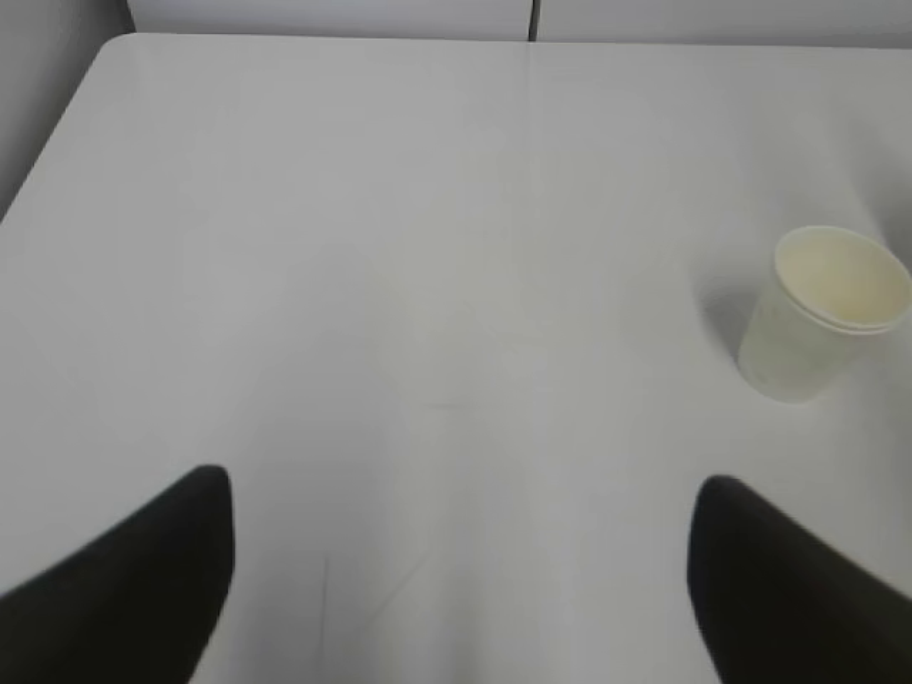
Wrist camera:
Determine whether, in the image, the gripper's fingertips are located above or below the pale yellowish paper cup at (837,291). Below
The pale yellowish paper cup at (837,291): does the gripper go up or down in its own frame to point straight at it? Down
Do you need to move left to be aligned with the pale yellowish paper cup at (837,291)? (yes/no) No
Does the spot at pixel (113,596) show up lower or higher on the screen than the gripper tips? Lower
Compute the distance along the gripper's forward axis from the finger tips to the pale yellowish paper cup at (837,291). About 283 millimeters
